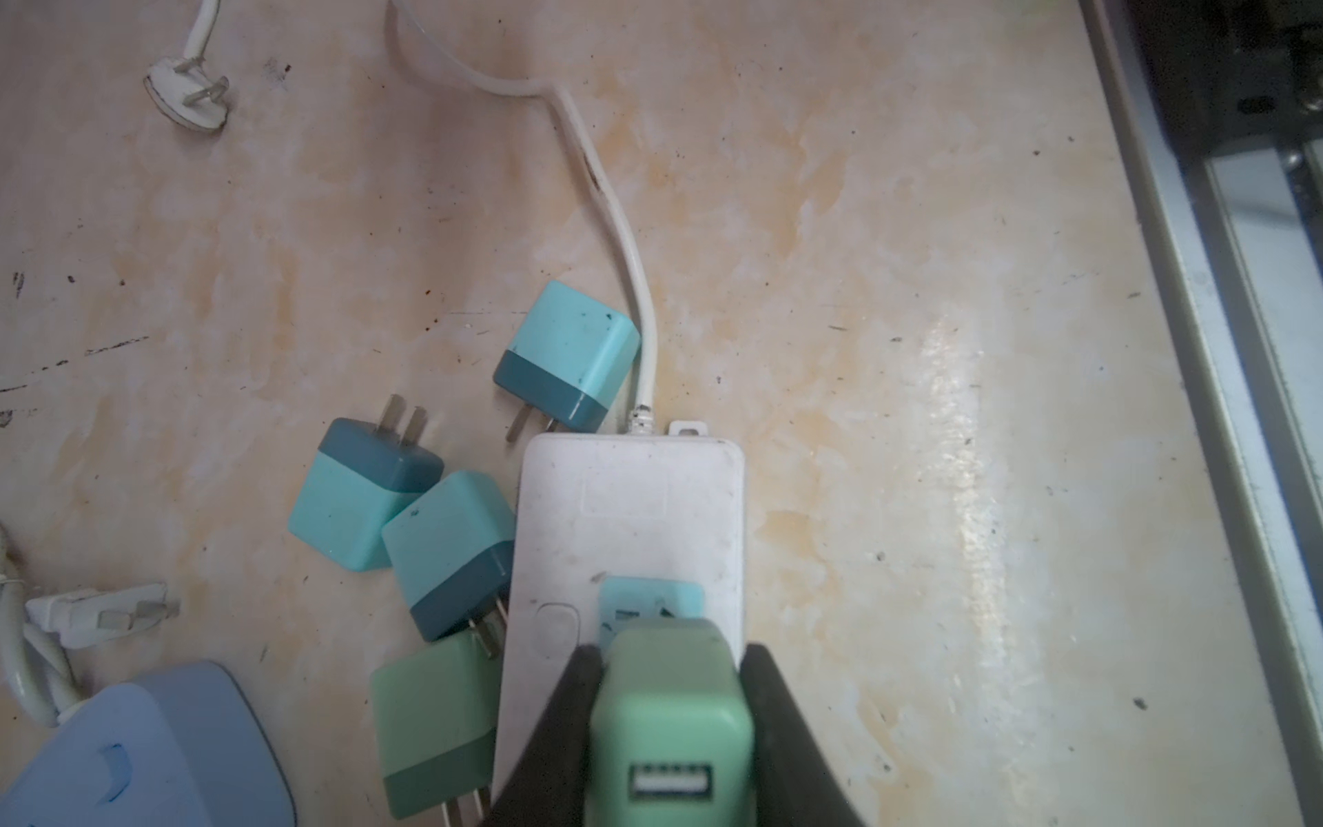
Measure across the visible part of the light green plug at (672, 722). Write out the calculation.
Actual span ≈ 2.5 cm
Edges: (590, 722), (752, 722)
Span in pixels = 752 - 590 = 162 px
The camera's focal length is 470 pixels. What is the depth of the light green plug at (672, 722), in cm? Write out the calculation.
Depth = focal length × actual span / span in pixels = 470 × 2.5 / 162 = 7.3 cm
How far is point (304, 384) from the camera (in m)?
0.22
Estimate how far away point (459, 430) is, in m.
0.20
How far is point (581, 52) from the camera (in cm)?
22.9
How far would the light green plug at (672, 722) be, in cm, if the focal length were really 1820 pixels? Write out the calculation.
Depth = focal length × actual span / span in pixels = 1820 × 2.5 / 162 = 28.1 cm
